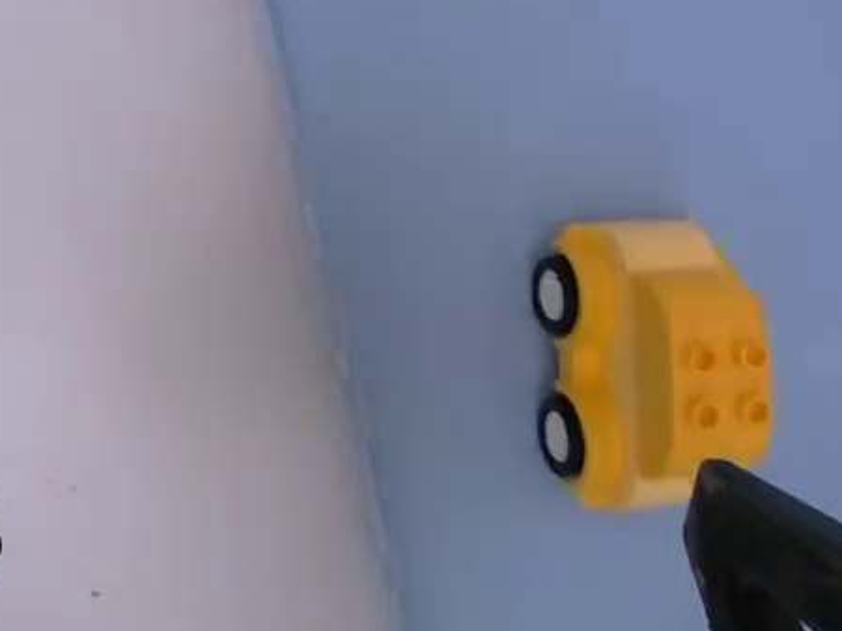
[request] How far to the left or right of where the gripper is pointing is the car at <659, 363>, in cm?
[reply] Just about 9.5 cm to the right.
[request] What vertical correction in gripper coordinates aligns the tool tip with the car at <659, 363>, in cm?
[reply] You'd move 5.4 cm down.
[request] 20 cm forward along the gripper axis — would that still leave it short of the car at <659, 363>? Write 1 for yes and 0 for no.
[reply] 0
